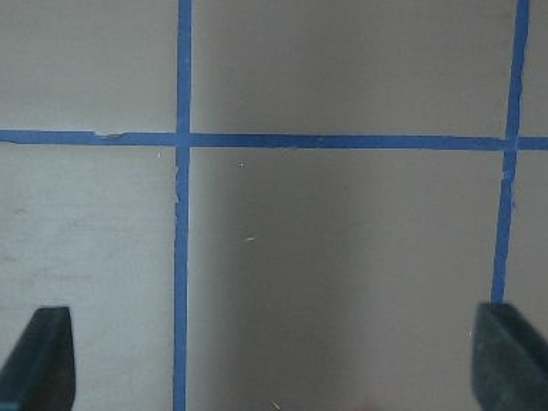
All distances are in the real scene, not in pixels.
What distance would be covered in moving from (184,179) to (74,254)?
100 mm

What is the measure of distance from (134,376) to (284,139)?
0.702 ft

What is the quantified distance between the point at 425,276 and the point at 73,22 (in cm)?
31.8

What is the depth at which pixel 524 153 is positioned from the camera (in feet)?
1.65

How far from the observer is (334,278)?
1.676 feet

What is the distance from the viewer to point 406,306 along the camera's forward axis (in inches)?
20.50

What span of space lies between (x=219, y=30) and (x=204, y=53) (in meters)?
0.02

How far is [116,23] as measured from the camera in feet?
1.49

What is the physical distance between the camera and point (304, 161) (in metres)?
0.49

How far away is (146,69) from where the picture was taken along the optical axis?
46.3 centimetres

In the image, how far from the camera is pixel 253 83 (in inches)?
18.60

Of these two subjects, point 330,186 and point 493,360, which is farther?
point 330,186

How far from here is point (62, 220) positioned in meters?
0.48

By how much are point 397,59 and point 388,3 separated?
0.04 meters

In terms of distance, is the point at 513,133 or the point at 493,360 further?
the point at 513,133

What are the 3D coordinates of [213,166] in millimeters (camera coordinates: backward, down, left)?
(-483, -29, 44)

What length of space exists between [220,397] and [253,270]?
104mm

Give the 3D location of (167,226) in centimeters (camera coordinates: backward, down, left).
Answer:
(-49.0, 1.5, 7.8)

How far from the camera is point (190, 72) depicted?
466mm

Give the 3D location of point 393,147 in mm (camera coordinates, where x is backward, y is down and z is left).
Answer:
(-492, -42, -86)

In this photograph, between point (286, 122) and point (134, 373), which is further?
point (134, 373)

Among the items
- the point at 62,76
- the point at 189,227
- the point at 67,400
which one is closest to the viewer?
the point at 67,400

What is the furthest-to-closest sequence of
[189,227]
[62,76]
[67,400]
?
[189,227] → [62,76] → [67,400]
